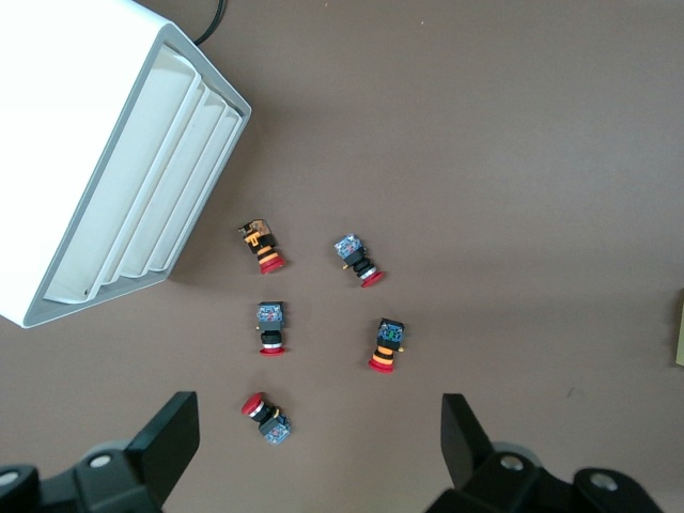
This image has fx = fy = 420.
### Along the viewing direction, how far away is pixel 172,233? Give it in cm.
It's roughly 56.5cm from the lens.

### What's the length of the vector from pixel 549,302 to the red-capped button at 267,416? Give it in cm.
It comes to 46.5cm.

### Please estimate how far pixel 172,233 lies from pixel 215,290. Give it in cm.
It comes to 11.0cm.

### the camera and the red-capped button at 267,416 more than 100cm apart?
no

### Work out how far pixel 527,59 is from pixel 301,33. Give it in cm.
Somewhere around 32.5cm.

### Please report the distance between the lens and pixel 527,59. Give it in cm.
58.9cm.

